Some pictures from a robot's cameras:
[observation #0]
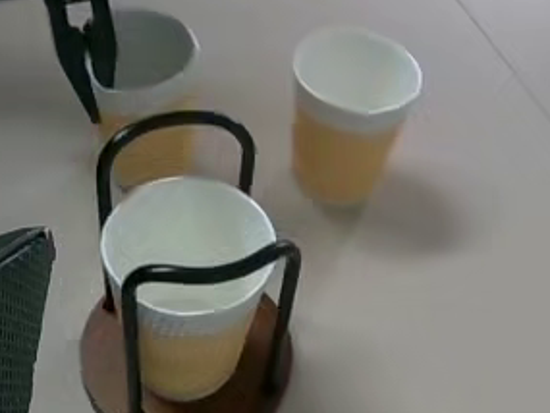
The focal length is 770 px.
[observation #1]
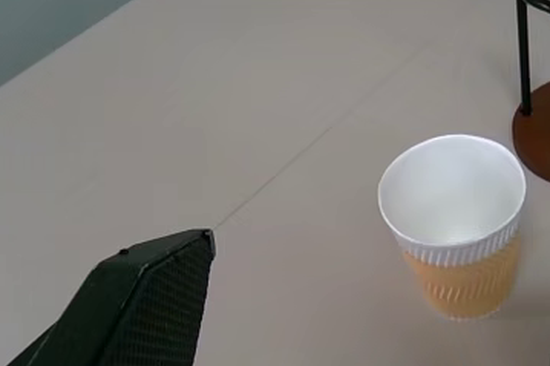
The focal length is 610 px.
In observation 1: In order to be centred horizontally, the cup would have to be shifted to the left.
